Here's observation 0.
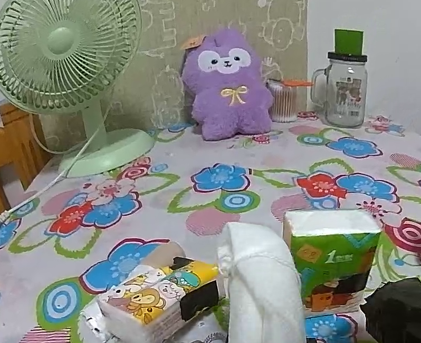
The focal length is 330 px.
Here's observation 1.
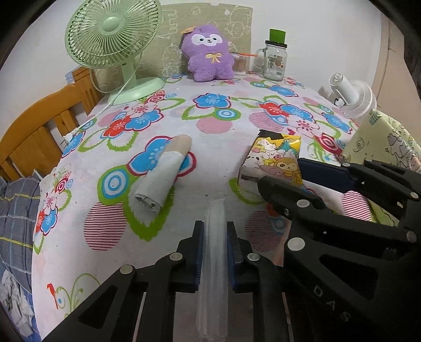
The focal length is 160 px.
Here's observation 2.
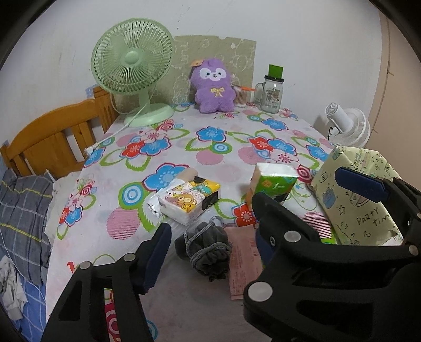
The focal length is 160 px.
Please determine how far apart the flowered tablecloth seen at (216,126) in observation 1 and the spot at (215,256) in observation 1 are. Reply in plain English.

Straight-line distance, the flowered tablecloth seen at (216,126) in observation 1 to the spot at (215,256) in observation 1: 7.6 inches.

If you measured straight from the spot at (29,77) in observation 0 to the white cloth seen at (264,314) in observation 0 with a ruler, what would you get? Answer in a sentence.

A string stretched from the spot at (29,77) in observation 0 to the white cloth seen at (264,314) in observation 0 would measure 17.3 inches.

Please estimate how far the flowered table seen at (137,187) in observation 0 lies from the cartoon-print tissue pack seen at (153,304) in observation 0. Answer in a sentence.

The estimated distance from the cartoon-print tissue pack seen at (153,304) in observation 0 to the flowered table seen at (137,187) in observation 0 is 10.3 inches.

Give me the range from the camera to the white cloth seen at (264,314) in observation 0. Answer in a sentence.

From where the picture was taken, the white cloth seen at (264,314) in observation 0 is about 3.2 inches away.

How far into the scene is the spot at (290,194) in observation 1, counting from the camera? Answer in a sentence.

The range from the camera to the spot at (290,194) in observation 1 is 3.6 inches.

